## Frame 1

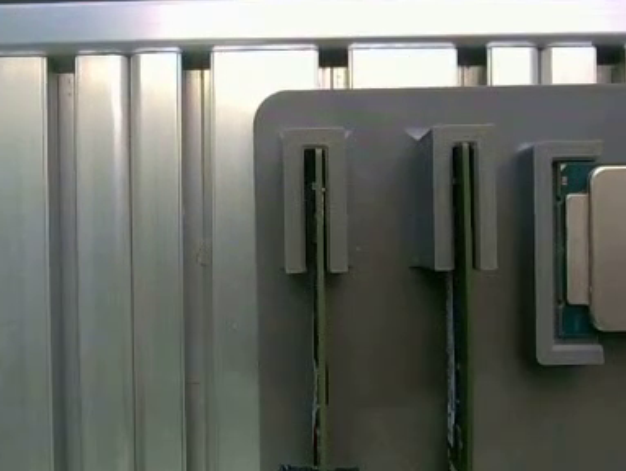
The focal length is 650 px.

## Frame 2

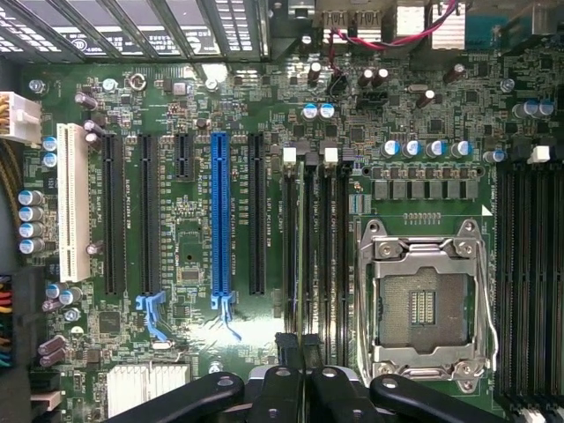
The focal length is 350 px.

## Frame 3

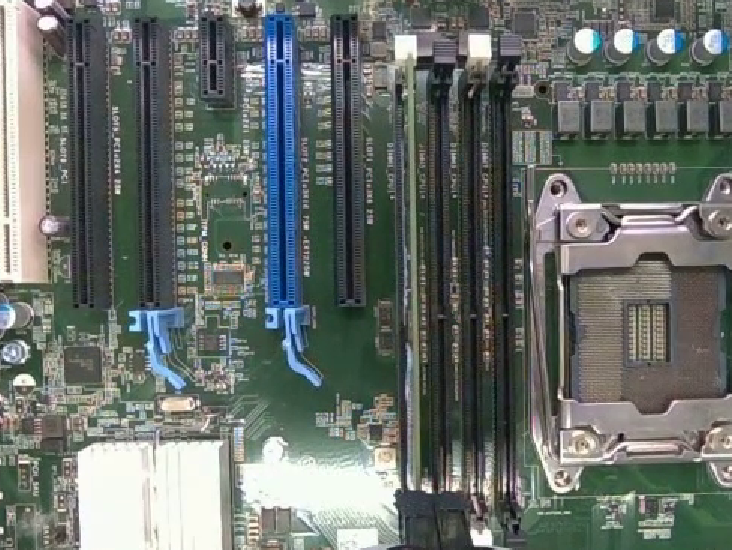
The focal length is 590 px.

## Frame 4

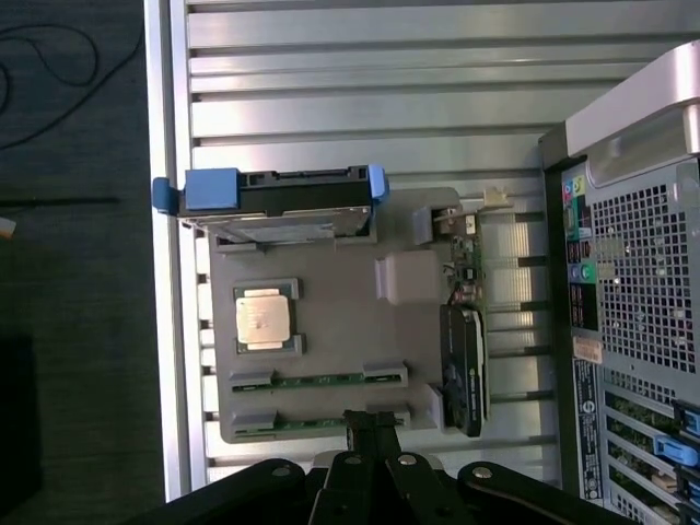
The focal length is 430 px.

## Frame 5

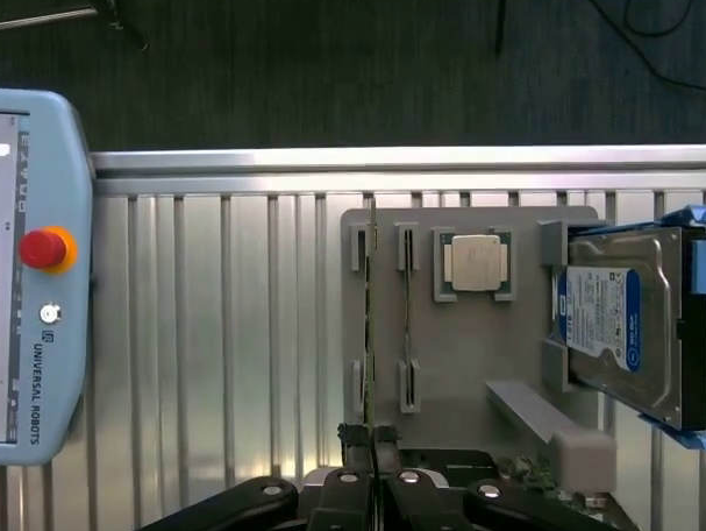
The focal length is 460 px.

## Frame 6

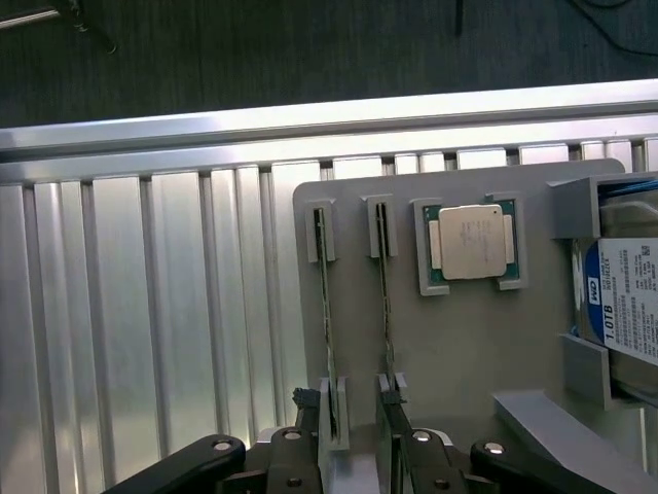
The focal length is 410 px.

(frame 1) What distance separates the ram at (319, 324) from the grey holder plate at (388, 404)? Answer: About 36 mm.
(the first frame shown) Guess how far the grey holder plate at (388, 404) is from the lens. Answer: About 178 mm.
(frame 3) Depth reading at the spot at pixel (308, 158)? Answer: About 195 mm.
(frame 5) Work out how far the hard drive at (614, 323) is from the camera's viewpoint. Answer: About 278 mm.
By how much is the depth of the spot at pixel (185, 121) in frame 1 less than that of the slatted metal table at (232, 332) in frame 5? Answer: 194 mm.
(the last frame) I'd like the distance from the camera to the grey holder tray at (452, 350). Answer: About 253 mm.
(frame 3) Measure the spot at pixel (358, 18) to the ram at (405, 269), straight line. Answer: About 79 mm.
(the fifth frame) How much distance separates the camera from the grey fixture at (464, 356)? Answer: About 373 mm.
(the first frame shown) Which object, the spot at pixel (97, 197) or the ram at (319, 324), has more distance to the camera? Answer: The spot at pixel (97, 197).
